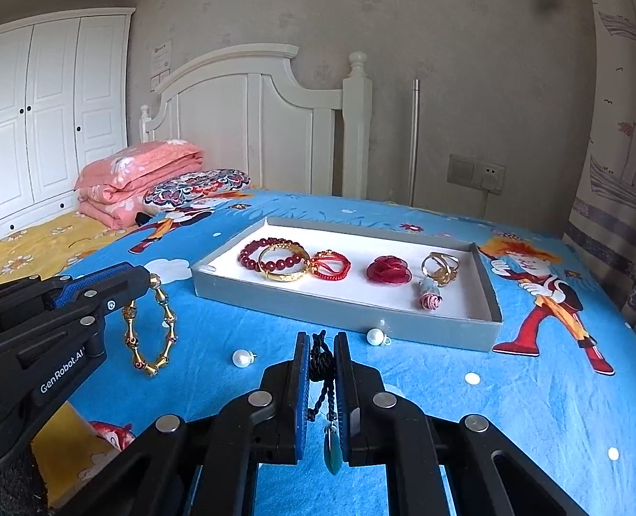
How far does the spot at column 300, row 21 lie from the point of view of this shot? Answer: 853mm
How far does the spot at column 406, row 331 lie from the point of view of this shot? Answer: 227mm
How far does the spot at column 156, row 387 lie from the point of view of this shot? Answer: 181mm
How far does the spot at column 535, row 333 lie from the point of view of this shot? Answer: 229mm
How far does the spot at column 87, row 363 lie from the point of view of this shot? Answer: 89mm
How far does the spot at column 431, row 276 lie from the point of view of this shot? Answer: 313mm
